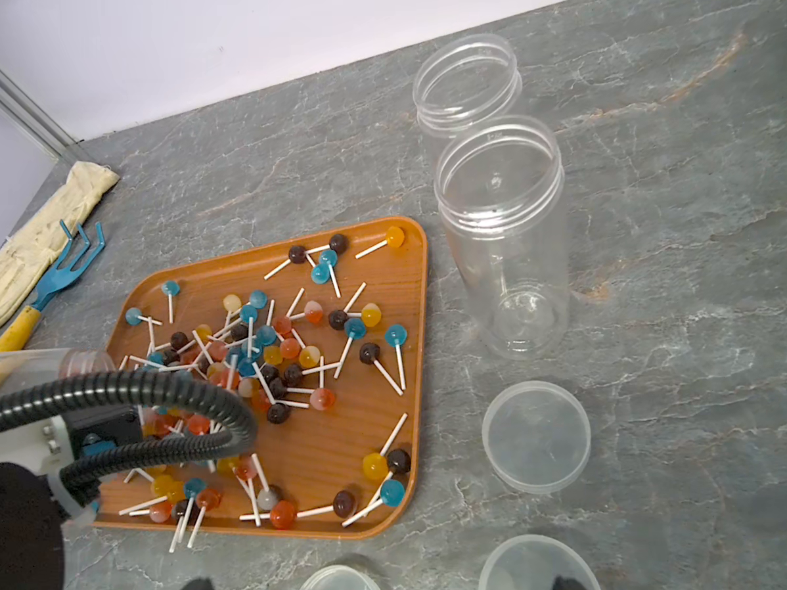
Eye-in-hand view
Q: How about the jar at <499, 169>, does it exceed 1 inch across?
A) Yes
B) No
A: A
